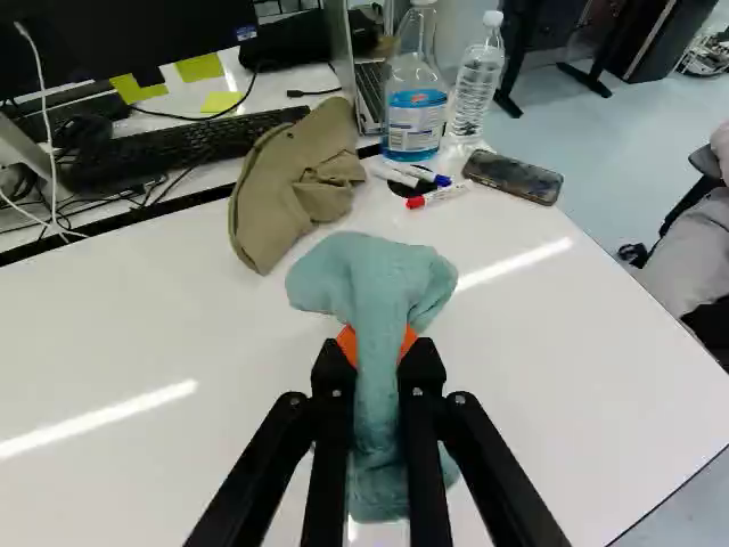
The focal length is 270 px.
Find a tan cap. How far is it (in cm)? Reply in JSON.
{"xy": [292, 188], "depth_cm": 41.3}
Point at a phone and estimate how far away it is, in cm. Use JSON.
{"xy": [513, 177], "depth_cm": 46.9}
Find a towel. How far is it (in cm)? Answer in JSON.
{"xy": [375, 279], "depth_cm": 13.3}
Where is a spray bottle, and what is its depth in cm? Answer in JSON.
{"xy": [412, 107], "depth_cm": 42.7}
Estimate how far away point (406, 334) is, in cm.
13.3
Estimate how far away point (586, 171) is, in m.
1.697
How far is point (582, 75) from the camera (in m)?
2.268
